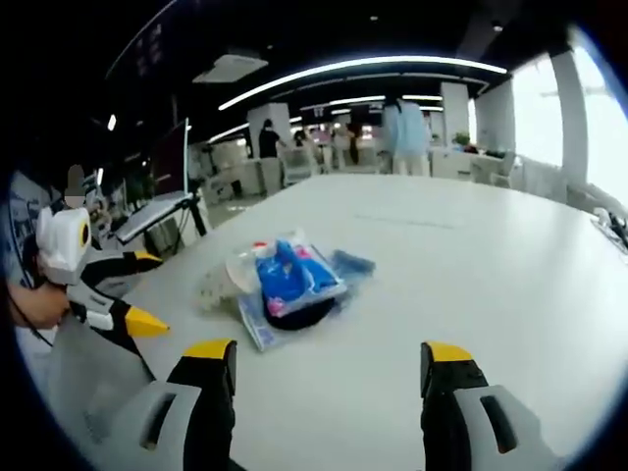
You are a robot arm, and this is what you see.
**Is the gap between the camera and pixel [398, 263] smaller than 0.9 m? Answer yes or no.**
yes

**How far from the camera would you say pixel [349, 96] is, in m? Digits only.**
4.481

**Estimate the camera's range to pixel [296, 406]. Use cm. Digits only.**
16.6

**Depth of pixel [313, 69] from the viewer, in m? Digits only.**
3.050

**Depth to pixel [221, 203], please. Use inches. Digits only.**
155.2

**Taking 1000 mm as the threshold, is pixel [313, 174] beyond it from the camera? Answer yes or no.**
yes

